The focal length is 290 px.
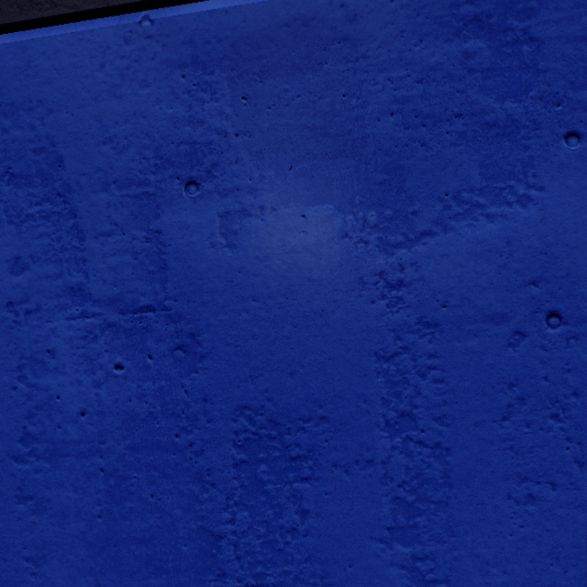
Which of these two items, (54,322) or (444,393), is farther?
(54,322)

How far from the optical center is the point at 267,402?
33.1 inches

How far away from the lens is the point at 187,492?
86 cm

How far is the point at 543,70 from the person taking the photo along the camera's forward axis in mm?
785

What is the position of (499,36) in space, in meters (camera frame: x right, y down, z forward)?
(0.55, -0.69, 0.79)

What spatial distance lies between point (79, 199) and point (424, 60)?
105 centimetres

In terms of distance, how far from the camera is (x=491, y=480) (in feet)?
2.66

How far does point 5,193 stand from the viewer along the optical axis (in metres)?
0.88

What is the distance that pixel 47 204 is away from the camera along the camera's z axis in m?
0.87

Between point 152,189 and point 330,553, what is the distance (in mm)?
1164

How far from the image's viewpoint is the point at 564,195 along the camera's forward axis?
2.58 ft

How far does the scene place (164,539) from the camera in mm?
865

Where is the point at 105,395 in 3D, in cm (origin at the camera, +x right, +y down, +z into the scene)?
(-55, 30, 87)

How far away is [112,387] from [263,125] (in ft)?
2.88

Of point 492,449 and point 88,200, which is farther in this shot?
point 88,200

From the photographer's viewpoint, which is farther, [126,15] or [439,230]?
[126,15]

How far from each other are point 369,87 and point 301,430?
979 mm

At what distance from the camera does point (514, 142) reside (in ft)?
2.60

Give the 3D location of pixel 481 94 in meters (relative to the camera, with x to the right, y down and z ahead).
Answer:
(0.51, -0.54, 0.80)

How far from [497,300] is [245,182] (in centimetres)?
77

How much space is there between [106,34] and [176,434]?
1.18m
